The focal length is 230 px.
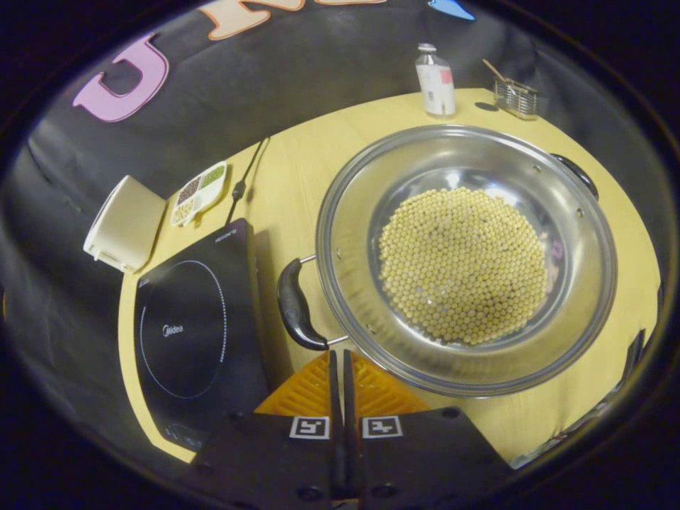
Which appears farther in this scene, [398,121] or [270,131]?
[270,131]

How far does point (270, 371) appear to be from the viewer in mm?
178

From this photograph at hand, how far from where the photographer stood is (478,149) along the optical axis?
0.655 feet

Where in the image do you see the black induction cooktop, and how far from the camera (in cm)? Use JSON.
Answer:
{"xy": [193, 332], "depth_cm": 20.7}

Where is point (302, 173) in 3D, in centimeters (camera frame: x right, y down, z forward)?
(-6.3, -15.9, 36.2)

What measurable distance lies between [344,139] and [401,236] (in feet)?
0.854

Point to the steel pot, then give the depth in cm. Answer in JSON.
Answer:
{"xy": [466, 259], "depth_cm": 21.1}

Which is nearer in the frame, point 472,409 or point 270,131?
point 472,409

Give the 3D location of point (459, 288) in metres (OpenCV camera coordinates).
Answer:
(0.118, 0.037, 0.201)

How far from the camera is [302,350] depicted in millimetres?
227

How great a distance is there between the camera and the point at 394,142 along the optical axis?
8.51 inches

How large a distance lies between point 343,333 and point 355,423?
15.4cm

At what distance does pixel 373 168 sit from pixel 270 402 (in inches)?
9.50

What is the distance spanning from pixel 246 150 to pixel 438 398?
63.5cm

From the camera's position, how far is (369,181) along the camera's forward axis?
22.8cm

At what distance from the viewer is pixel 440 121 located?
1.089 feet

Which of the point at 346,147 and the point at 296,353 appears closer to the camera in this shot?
the point at 296,353

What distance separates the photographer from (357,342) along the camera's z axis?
0.498 ft

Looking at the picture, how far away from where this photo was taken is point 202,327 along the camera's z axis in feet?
0.679
